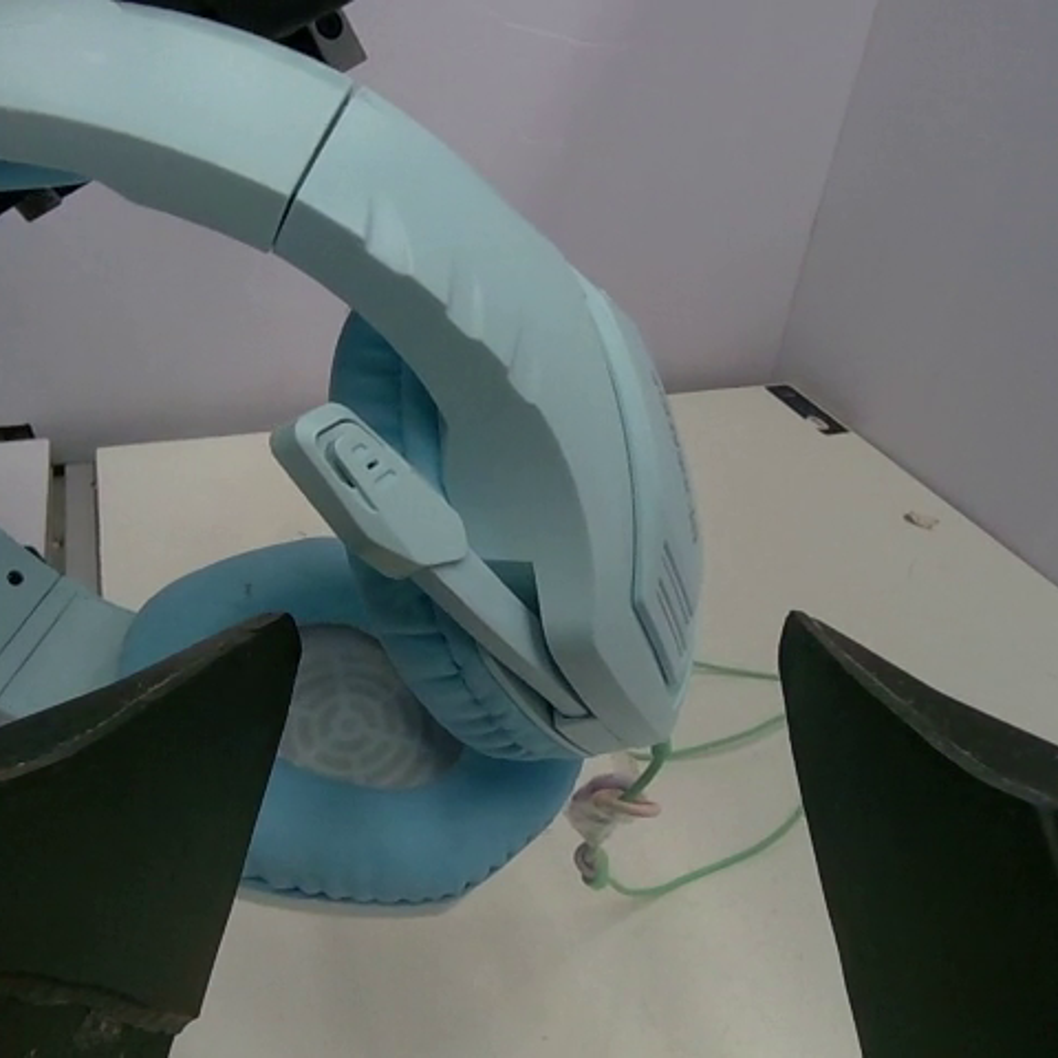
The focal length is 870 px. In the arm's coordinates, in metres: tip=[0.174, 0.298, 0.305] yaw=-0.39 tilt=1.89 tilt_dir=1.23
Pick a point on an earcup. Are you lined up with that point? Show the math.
Earcup: pixel (333, 838)
Where the gripper would land if lowered vertically: (535, 638)
Error right in the picture ≈ -0.039 m
Error up in the picture ≈ 0.015 m, ignoring height (the point only appears below the landing spot because of the viewpoint)
Picture right, in the arm's axes = (cos(yaw), sin(yaw)) = (cos(-0.39), sin(-0.39)) = (0.925, -0.380)
Picture up, in the arm's axes = (-sin(yaw), cos(yaw)) = (0.380, 0.925)
Move = error right × picture right + error up × picture up = -0.039 × (0.925, -0.380) + 0.015 × (0.380, 0.925) = (-0.030, 0.029) m
New position = tip + move = (0.174, 0.298) + (-0.030, 0.029) = (0.144, 0.327) m
Distance to move = √((-0.030)² + 0.029²) = 0.042 m
Lined up (within 0.02 m)? 0.042 ≥ 0.02, so no
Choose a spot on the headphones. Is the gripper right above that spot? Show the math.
Headphones: pixel (499, 611)
Where the gripper would land if lowered vertically: (535, 638)
Error right in the picture ≈ -0.006 m
Error up in the picture ≈ 0.000 m
Picture right, in the arm's axes = (cos(yaw), sin(yaw)) = (cos(-0.39), sin(-0.39)) = (0.925, -0.380)
Picture up, in the arm's axes = (-sin(yaw), cos(yaw)) = (0.380, 0.925)
Move = error right × picture right + error up × picture up = -0.006 × (0.925, -0.380) + 0.000 × (0.380, 0.925) = (-0.006, 0.002) m
New position = tip + move = (0.174, 0.298) + (-0.006, 0.002) = (0.168, 0.300) m
Distance to move = √((-0.006)² + 0.002²) = 0.006 m
Lined up (within 0.02 m)? 0.006 < 0.02, so yes
